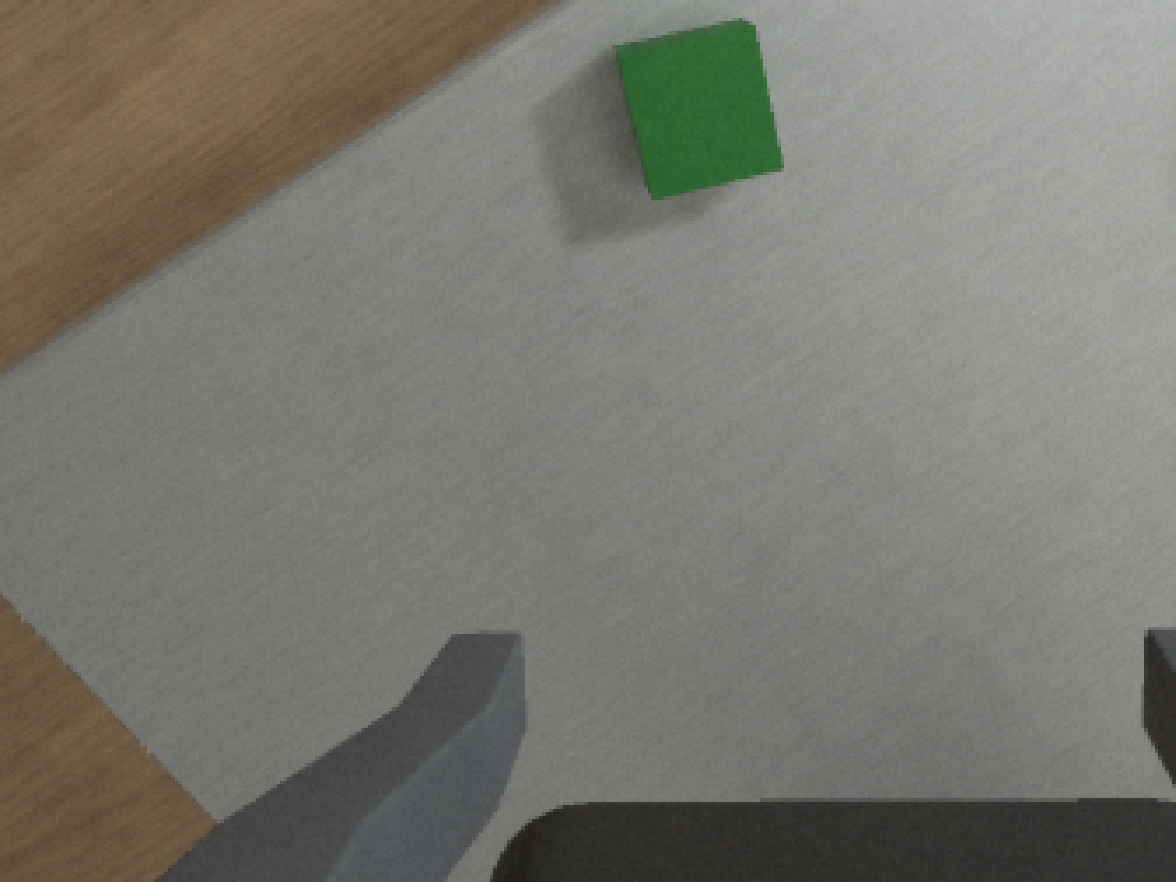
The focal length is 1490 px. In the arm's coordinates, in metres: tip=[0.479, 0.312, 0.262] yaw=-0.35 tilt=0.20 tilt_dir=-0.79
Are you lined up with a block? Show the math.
Block: pixel (698, 106)
Where the gripper would land: (639, 228)
Offset right in the image ≈ 0.014 m
Offset up in the image ≈ 0.036 m
Image right, in the arm's axes = (cos(yaw), sin(yaw)) = (cos(-0.35), sin(-0.35)) = (0.939, -0.343)
Image up, in the arm's axes = (-sin(yaw), cos(yaw)) = (0.343, 0.939)
Move = offset right × image right + offset up × image up = 0.014 × (0.939, -0.343) + 0.036 × (0.343, 0.939) = (0.025, 0.029) m
New position = tip + move = (0.479, 0.312) + (0.025, 0.029) = (0.504, 0.341) m
Length of the move = √(0.025² + 0.029²) = 0.038 m
Lined up (within 0.02 m)? 0.038 ≥ 0.02, so no
